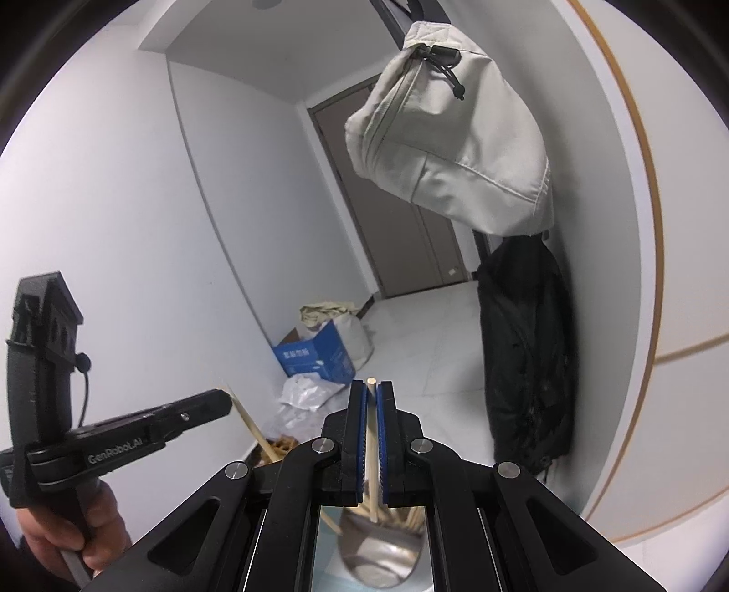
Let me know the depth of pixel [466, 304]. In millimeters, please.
I'd say 1982 millimeters.
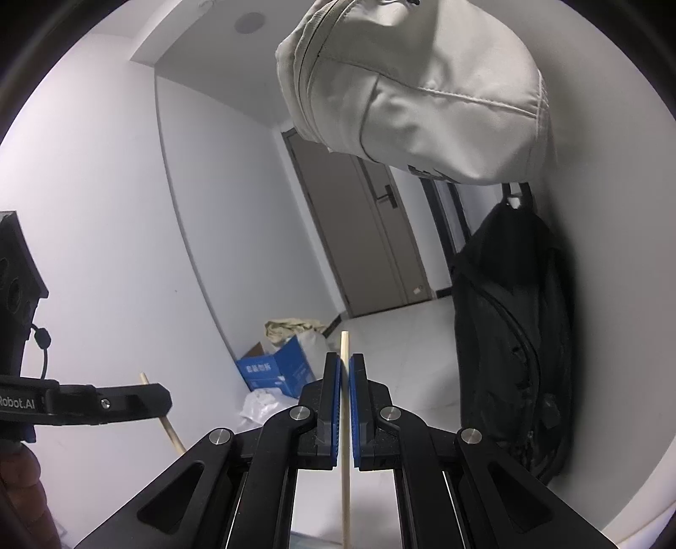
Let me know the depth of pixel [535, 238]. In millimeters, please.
I'd say 206 millimeters.
